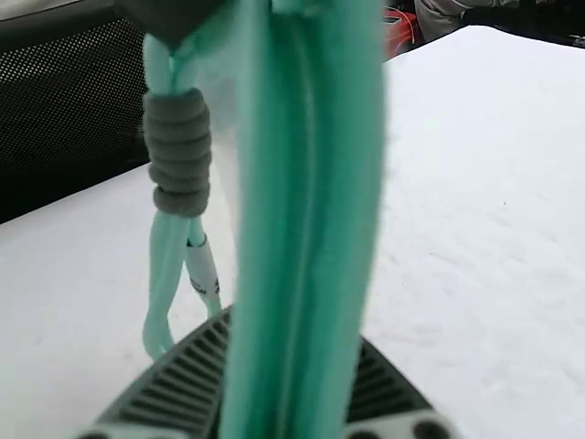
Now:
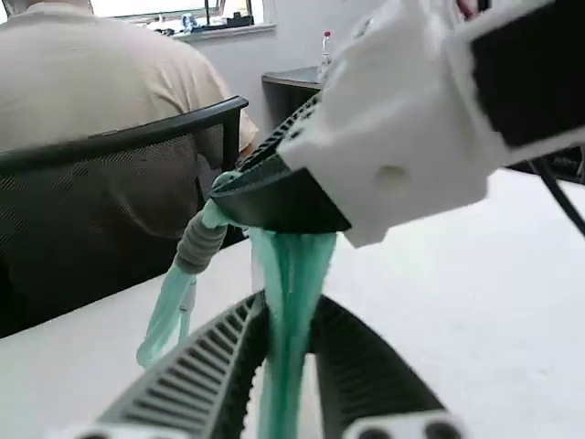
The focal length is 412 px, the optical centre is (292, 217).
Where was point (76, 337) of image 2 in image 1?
[21, 246]
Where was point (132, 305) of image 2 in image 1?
[83, 207]
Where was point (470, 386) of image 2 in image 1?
[477, 286]
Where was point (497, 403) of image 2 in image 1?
[510, 305]
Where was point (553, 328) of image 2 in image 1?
[577, 217]
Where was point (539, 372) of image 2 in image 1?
[560, 268]
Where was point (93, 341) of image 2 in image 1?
[41, 250]
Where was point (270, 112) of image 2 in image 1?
out of view
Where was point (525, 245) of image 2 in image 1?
[544, 120]
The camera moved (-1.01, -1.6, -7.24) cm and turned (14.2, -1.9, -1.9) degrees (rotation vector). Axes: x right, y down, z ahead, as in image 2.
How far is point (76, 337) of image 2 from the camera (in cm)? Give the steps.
Match in image 1: (21, 246)
Lens distortion: small
Without the rotation = (21, 246) rotated by (-14.2, 1.9, 1.9) degrees = (26, 342)
Shift in x = 26 - 76 = -50 px
Pixels from centre = 26 - 292 = -266 px
Depth = (focal length * move right - pixels from centre * move ahead) / shift = (412 * (-1.01) - (-266) * (-7.24)) / (-50) = (-416.12 - 1925.84) / (-50) = -2341.96 / (-50) = 46.8 cm
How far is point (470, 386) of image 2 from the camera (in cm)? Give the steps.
Match in image 1: (477, 286)
Lens distortion: small
Without the rotation = (477, 286) rotated by (-14.2, 1.9, 1.9) degrees = (505, 407)
Shift in x = 505 - 470 = 35 px
Pixels from centre = 505 - 292 = 213 px
Depth = (focal length * move right - pixels from centre * move ahead) / shift = (412 * (-1.01) - 213 * (-7.24)) / 35 = (-416.12 - (-1542.12)) / 35 = 1126 / 35 = 32.2 cm
